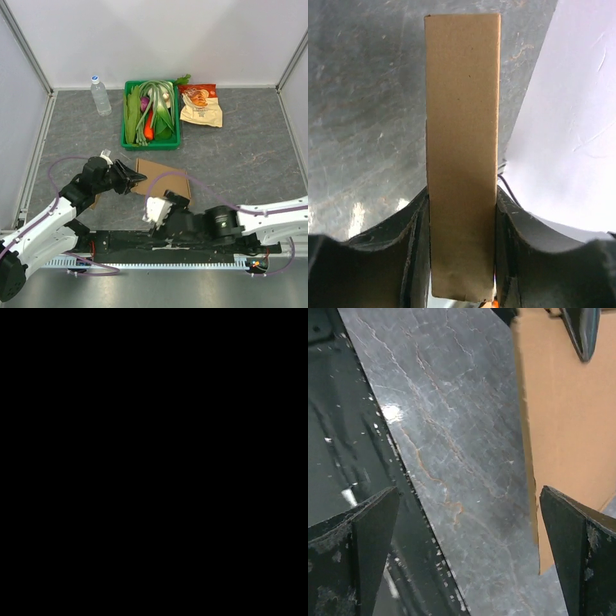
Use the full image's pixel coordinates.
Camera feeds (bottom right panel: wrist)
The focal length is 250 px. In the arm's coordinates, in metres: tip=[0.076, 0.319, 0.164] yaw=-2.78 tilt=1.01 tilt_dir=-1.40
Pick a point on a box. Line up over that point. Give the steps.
Box: pixel (570, 417)
Going straight down, the gripper lands at: (431, 490)
Gap right in the picture ≈ 0.085 m
Gap up in the picture ≈ 0.055 m
Picture right, in the arm's axes = (cos(yaw), sin(yaw)) = (cos(-2.78), sin(-2.78)) = (-0.935, -0.354)
Picture up, in the arm's axes = (-sin(yaw), cos(yaw)) = (0.354, -0.935)
Move = gap right × picture right + gap up × picture up = 0.085 × (-0.935, -0.354) + 0.055 × (0.354, -0.935) = (-0.060, -0.082) m
New position = tip + move = (0.076, 0.319) + (-0.060, -0.082) = (0.016, 0.237) m
Length of the move = √((-0.060)² + (-0.082)²) = 0.102 m
Lined up already (within 0.02 m)? 0.102 ≥ 0.02, so no
